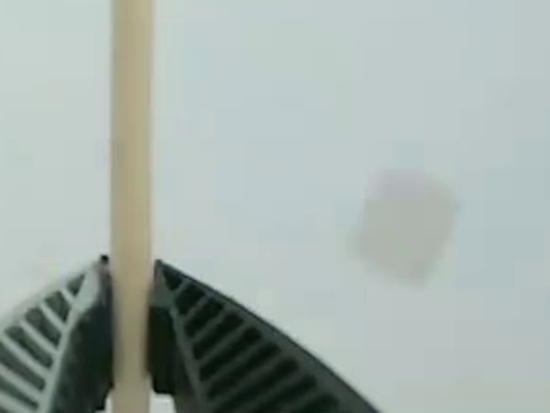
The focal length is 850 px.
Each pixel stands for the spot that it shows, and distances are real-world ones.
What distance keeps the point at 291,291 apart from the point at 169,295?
362 mm

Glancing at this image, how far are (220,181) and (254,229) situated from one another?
33 millimetres

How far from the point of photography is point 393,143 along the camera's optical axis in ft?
1.552

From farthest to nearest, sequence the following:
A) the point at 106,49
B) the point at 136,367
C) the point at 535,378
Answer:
the point at 535,378 → the point at 106,49 → the point at 136,367

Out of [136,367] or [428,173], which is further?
[428,173]

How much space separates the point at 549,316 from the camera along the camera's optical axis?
20.30 inches

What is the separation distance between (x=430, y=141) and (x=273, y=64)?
0.329ft

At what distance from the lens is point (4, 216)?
0.432 metres

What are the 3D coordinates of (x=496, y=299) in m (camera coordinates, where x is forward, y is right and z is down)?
(0.506, 0.127, 0.053)

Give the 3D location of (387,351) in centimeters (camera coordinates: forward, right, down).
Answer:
(49.9, 6.4, 8.2)

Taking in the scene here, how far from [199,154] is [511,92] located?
7.06 inches

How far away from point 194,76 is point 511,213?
0.653 ft

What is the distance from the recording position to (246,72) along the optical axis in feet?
1.460

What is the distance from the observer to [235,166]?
454mm

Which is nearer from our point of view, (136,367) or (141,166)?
(136,367)

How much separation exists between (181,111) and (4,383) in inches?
13.86

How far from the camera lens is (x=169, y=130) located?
1.450 feet

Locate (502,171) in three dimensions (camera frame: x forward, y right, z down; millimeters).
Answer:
(491, 128, -20)

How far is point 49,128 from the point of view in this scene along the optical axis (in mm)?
428

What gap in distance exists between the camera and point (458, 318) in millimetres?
504

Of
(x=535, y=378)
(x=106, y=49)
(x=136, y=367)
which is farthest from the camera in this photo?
(x=535, y=378)

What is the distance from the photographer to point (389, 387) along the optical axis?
0.504 meters
